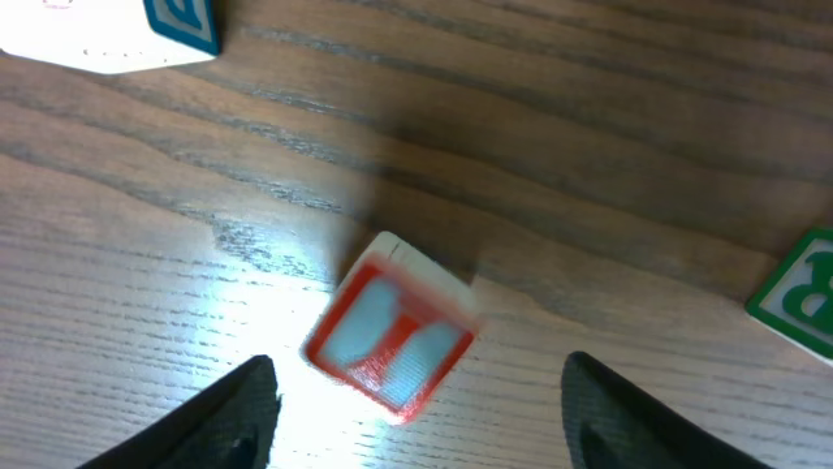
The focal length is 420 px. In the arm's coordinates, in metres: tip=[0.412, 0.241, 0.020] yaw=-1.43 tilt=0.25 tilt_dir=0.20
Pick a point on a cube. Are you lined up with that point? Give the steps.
Cube: at (395, 332)
Going straight down, the gripper lands at: (411, 387)
Gap right in the picture: about -0.004 m
Gap up in the picture: about 0.012 m
Picture right, in the arm's axes = (cos(yaw), sin(yaw)) = (cos(-1.43), sin(-1.43)) = (0.140, -0.990)
Picture up, in the arm's axes = (-sin(yaw), cos(yaw)) = (0.990, 0.140)
Move = gap right * picture right + gap up * picture up = -0.004 * (0.140, -0.990) + 0.012 * (0.990, 0.140) = (0.011, 0.006) m
Target = tip + move = (0.412, 0.241) + (0.011, 0.006) = (0.423, 0.247) m
Length of the move = sqrt(0.011^2 + 0.006^2) = 0.013 m
Lined up (within 0.02 m)? 0.013 < 0.02, so yes
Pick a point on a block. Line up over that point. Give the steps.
Block: at (106, 37)
Going straight down, the gripper lands at: (411, 387)
Gap right in the picture: about -0.061 m
Gap up in the picture: about 0.073 m
Picture right, in the arm's axes = (cos(yaw), sin(yaw)) = (cos(-1.43), sin(-1.43)) = (0.140, -0.990)
Picture up, in the arm's axes = (-sin(yaw), cos(yaw)) = (0.990, 0.140)
Move = gap right * picture right + gap up * picture up = -0.061 * (0.140, -0.990) + 0.073 * (0.990, 0.140) = (0.064, 0.071) m
Target = tip + move = (0.412, 0.241) + (0.064, 0.071) = (0.476, 0.312) m
Length of the move = sqrt(0.064^2 + 0.071^2) = 0.096 m
Lined up to begin with (within 0.02 m)? 0.096 >= 0.02, so no
